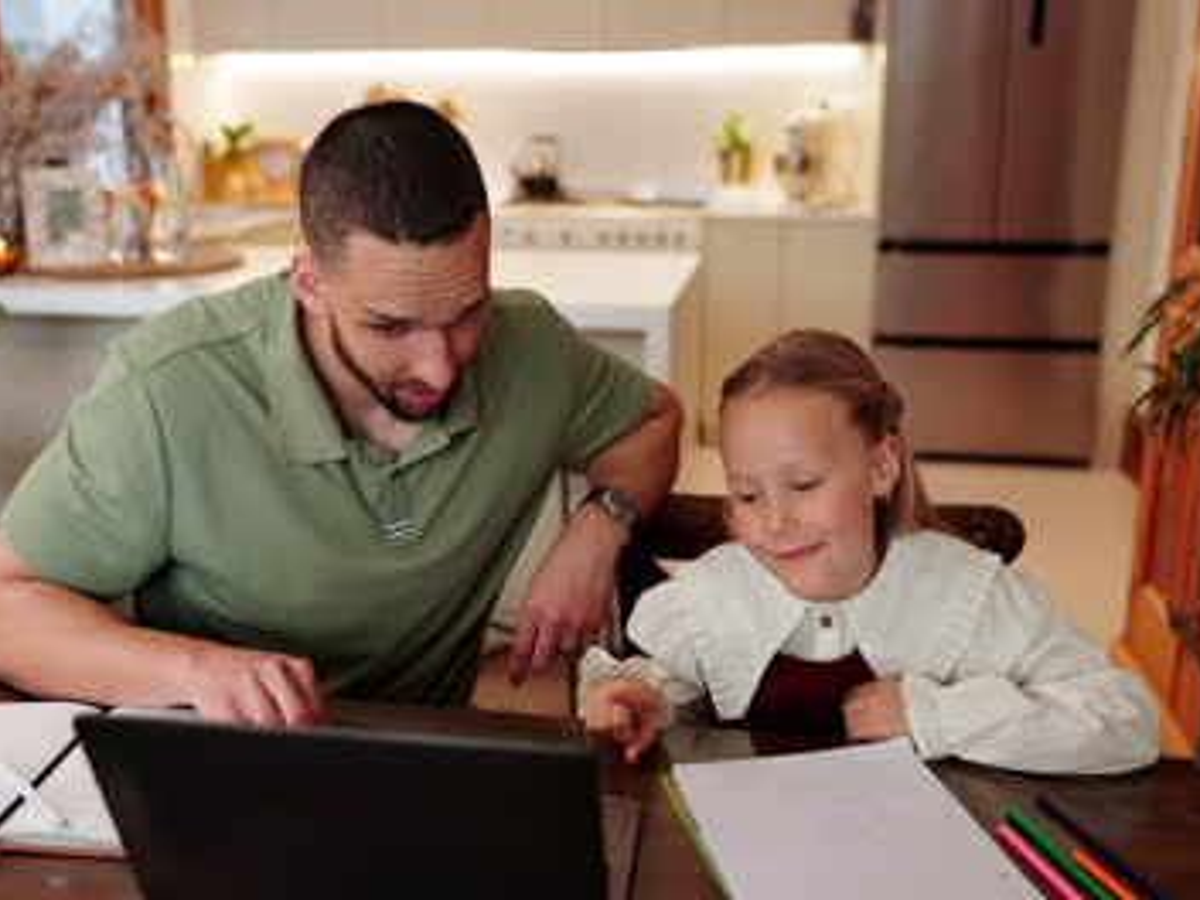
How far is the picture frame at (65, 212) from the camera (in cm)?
297.5
